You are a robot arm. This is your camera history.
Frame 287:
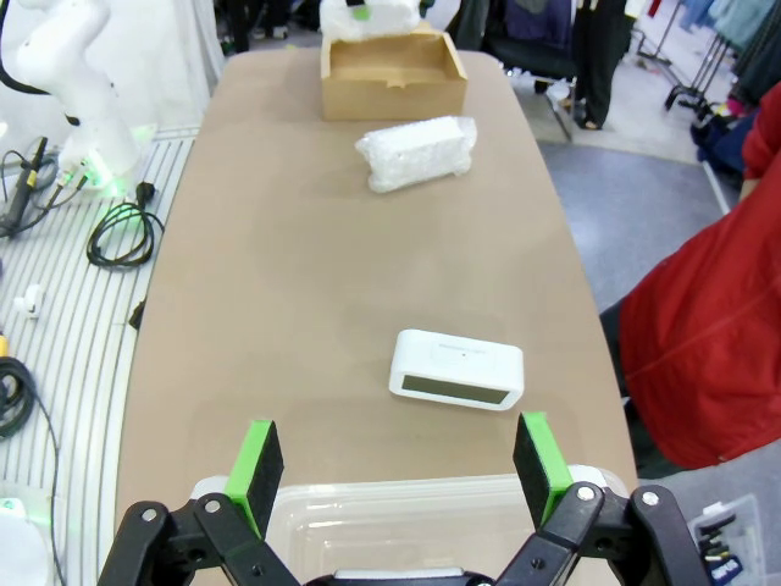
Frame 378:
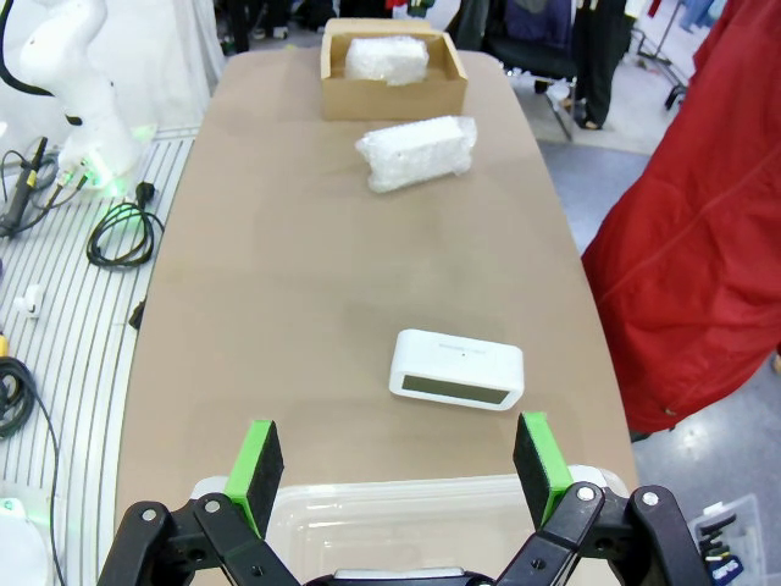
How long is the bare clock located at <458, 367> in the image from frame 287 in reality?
13.5 centimeters

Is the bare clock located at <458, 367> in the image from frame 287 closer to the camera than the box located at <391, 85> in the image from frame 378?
Yes

